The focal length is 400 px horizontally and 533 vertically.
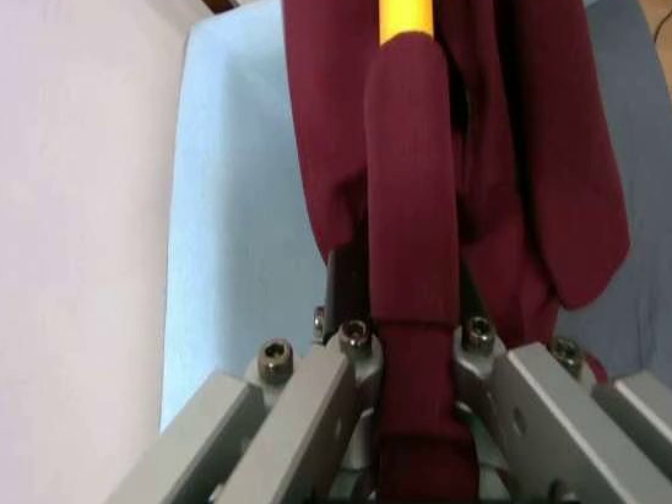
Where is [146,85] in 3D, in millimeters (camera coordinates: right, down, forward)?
(-322, -213, 679)

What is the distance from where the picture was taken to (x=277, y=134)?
2.482 ft

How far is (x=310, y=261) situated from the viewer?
2.466ft

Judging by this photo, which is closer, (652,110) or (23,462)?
(23,462)

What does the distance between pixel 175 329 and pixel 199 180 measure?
0.177 m

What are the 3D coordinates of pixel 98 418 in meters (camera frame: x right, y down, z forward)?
(-0.291, 0.153, 0.496)

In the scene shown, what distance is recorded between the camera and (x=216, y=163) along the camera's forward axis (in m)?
0.643

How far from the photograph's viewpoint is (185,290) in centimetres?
57.9

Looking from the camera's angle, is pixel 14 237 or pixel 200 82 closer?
pixel 14 237

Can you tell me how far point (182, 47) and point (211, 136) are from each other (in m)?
0.211

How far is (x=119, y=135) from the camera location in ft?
2.010

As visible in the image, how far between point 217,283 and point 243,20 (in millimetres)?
366

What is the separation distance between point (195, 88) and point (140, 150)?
123 millimetres

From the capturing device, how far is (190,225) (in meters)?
0.607

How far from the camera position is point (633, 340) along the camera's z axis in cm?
57.1

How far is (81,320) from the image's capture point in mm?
500

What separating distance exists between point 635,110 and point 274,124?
624mm

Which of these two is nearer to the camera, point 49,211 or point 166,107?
point 49,211

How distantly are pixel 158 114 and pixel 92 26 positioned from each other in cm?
13.2

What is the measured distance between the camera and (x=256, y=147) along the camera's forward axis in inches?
27.62

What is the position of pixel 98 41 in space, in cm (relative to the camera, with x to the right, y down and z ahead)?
(-36.6, -24.4, 61.4)
